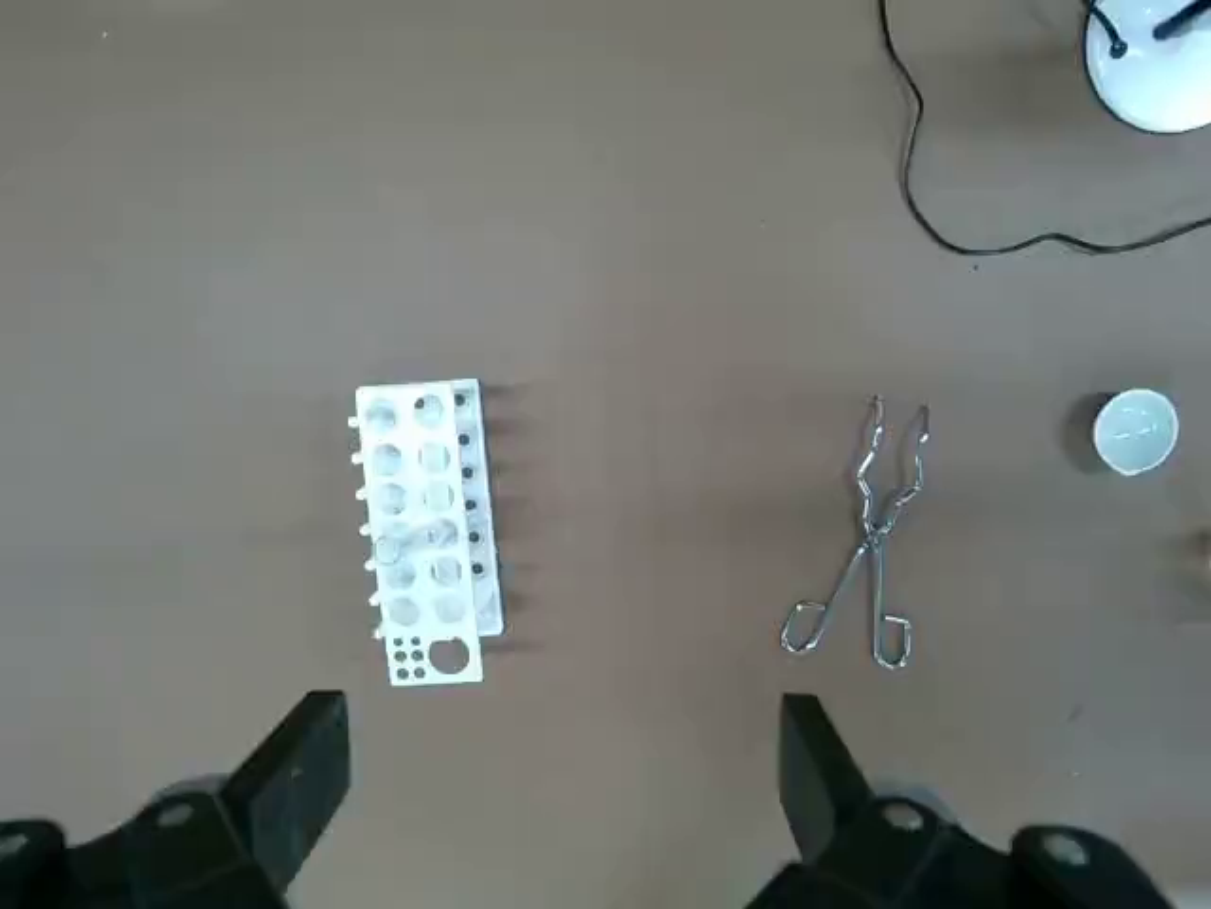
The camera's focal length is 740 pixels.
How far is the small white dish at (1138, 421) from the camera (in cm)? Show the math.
Physical span ≈ 6.8 cm
Opposite edges: (1105, 462), (1168, 399)
Apparent span = √((1168 − 1105)² + (462 − 399)²) = 89 px
Depth = focal length × physical span ÷ apparent span = 740 × 6.8 ÷ 89 = 56.5 cm
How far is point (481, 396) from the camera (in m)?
0.610
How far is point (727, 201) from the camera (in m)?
0.579
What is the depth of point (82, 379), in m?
0.616
